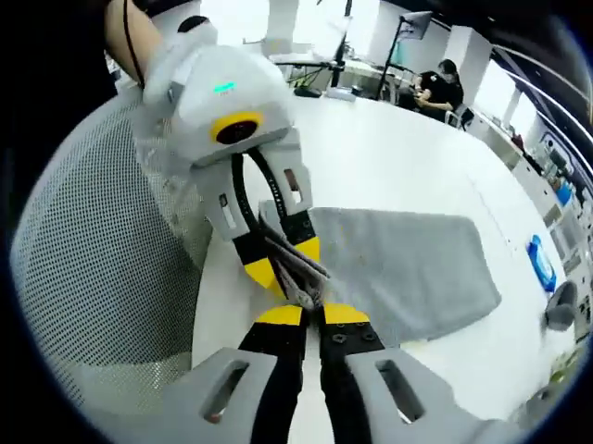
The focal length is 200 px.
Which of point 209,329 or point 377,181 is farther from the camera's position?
point 377,181

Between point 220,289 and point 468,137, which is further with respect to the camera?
point 468,137

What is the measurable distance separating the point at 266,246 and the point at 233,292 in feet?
0.27

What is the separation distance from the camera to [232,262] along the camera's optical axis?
0.21 meters

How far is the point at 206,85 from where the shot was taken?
6.4 cm

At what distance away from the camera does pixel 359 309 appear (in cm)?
18.3

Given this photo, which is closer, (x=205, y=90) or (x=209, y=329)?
(x=205, y=90)

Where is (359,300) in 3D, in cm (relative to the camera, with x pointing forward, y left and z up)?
(19.0, -5.6, -9.1)

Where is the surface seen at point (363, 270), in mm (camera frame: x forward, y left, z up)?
(213, -64, -64)

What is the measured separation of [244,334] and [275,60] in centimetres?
91.8

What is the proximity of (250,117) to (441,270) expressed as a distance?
280mm

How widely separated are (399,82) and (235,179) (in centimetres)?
243.4

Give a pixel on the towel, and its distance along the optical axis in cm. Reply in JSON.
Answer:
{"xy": [408, 274], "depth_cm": 21.2}

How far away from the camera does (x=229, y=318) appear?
0.543 ft

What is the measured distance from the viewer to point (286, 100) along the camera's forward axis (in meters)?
0.09

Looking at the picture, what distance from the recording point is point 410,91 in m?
1.75

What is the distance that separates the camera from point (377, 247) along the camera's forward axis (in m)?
0.23

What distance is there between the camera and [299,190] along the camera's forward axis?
0.15m
